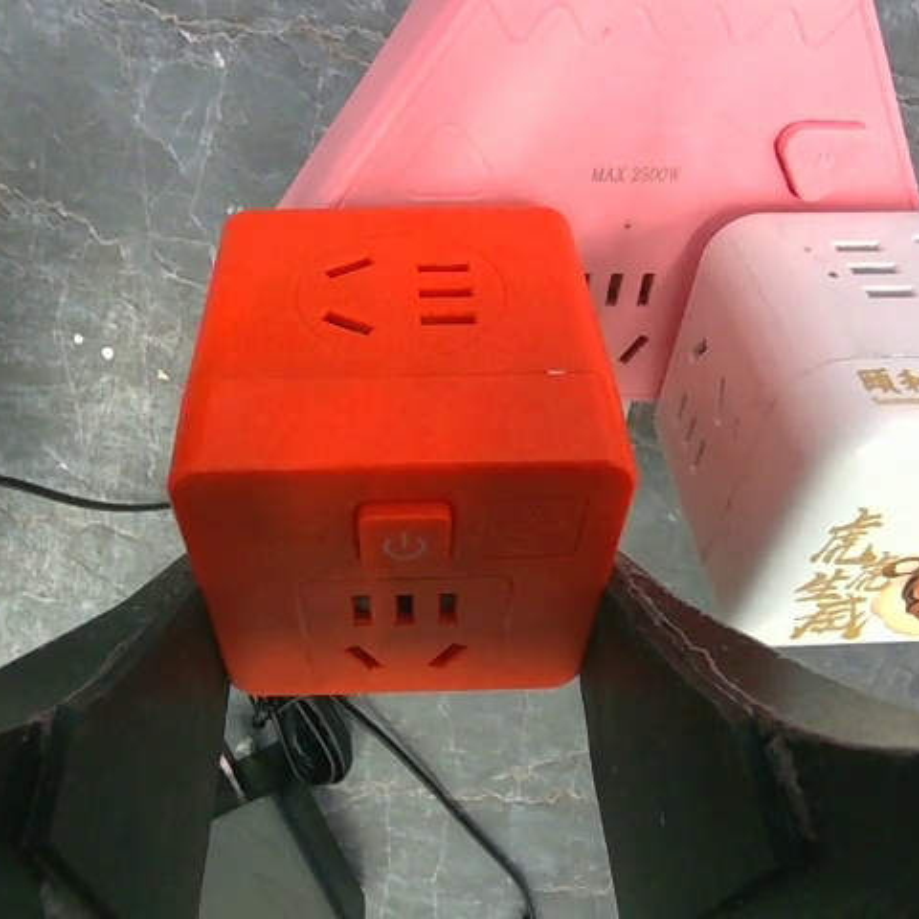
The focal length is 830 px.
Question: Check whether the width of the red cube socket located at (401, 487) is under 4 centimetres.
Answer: nope

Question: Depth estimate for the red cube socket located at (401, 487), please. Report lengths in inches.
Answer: 4.0

